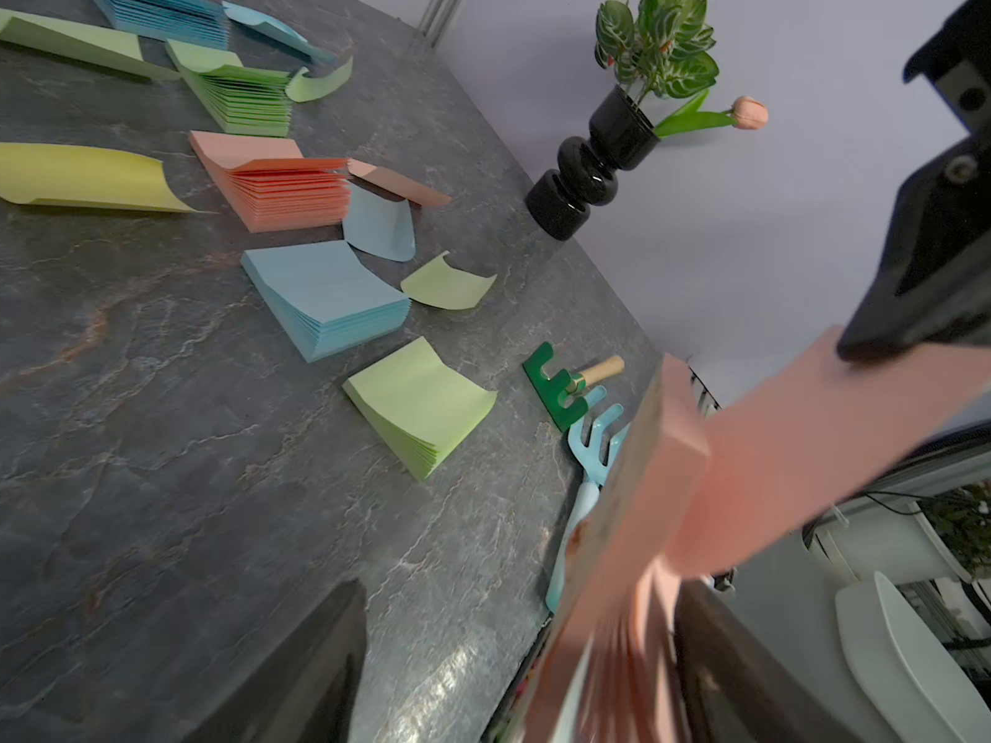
In the end effector frame, what up/down move lines me up with the pale yellow-green page at pixel 30,174 in centimetres? Positive means up.
7.4

How far is the pale yellow-green page at pixel 30,174 laterally from where the fingertips are in centimetres? Count left as positive.
23.8

How far is the pale yellow-green page at pixel 30,174 beyond where the jaws currently end, along the gripper axis in centimetres?
16.2

